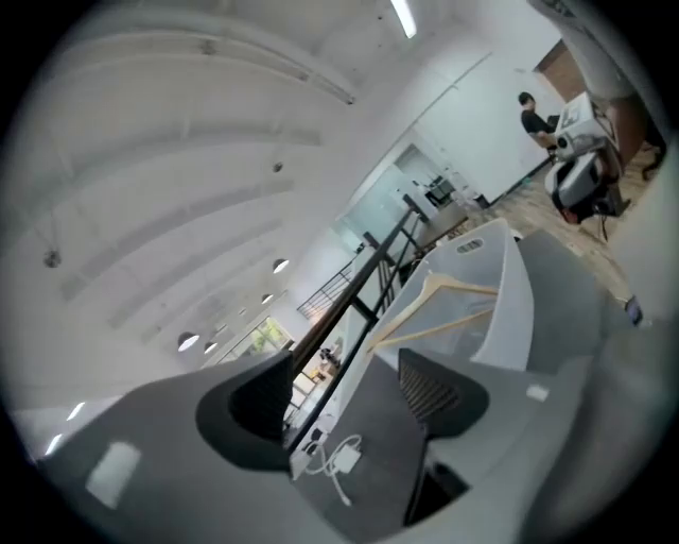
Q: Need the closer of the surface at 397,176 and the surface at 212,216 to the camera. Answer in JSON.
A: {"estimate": "surface at 212,216"}
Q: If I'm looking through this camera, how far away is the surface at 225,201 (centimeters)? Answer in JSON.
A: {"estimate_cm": 262}
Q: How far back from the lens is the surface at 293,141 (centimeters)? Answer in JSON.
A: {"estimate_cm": 254}
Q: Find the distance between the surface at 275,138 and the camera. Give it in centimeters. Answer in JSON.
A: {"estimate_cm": 221}
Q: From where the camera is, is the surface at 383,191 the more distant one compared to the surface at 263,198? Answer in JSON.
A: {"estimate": true}
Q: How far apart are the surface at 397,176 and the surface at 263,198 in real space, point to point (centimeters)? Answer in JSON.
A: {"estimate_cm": 390}
